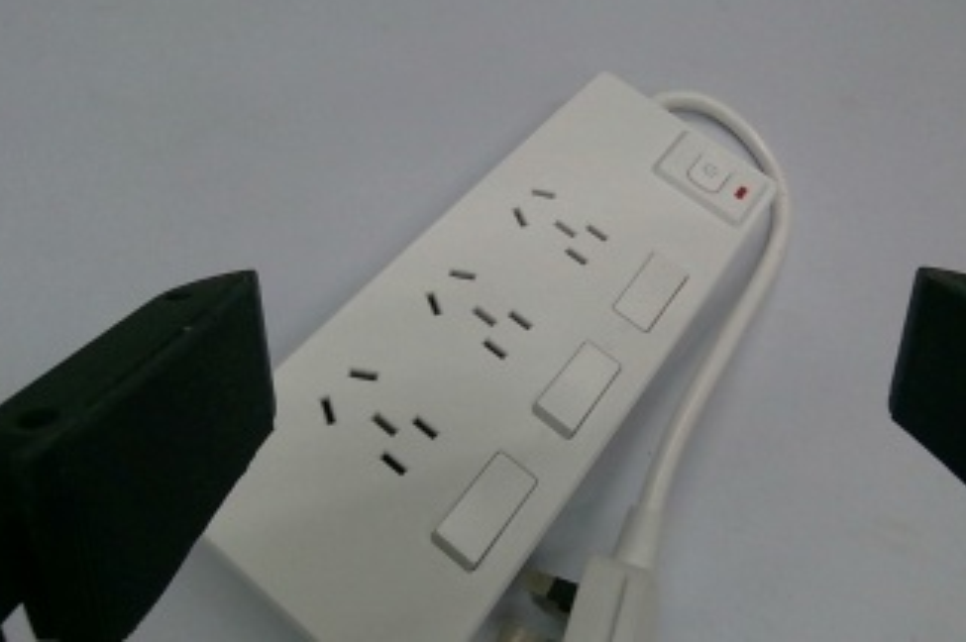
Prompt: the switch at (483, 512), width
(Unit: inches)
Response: 0.5 inches.

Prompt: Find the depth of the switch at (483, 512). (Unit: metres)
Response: 0.168 metres.

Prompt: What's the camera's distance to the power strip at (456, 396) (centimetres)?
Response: 18.4 centimetres.

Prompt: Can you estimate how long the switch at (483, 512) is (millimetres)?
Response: 29 millimetres.

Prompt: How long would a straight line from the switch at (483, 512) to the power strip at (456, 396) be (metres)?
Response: 0.033 metres.

